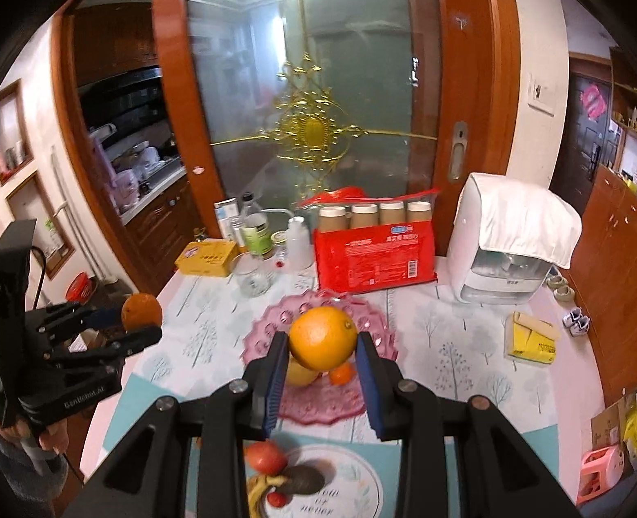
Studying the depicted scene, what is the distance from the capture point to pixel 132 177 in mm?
1150

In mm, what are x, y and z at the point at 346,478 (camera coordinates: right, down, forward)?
(45, 355, 286)

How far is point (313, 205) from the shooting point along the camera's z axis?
52.7 centimetres

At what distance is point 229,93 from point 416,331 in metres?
0.738

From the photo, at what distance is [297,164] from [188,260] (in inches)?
16.50

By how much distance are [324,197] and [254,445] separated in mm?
492

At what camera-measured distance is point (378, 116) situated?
50.5 cm

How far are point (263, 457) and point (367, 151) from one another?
66.4 centimetres

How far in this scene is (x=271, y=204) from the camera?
72.6 cm

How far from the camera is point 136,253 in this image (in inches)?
44.79

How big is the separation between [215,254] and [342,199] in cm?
39.8

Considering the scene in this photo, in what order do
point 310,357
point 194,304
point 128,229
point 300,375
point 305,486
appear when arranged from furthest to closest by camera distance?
point 128,229 → point 194,304 → point 300,375 → point 305,486 → point 310,357

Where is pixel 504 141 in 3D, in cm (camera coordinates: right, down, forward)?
(43.0, -28.2, 41.2)

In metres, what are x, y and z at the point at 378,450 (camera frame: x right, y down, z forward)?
(0.101, 0.320, 0.318)

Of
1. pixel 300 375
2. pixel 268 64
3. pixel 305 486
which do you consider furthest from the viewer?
pixel 268 64

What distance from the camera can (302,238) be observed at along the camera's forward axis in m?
0.619

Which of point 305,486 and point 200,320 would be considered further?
point 200,320

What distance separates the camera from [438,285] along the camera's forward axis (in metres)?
0.580

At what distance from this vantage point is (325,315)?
0.108 meters

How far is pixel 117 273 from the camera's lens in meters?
1.190

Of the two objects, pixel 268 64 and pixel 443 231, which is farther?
pixel 443 231

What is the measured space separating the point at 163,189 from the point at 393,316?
1575 millimetres

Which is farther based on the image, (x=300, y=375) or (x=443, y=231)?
(x=443, y=231)
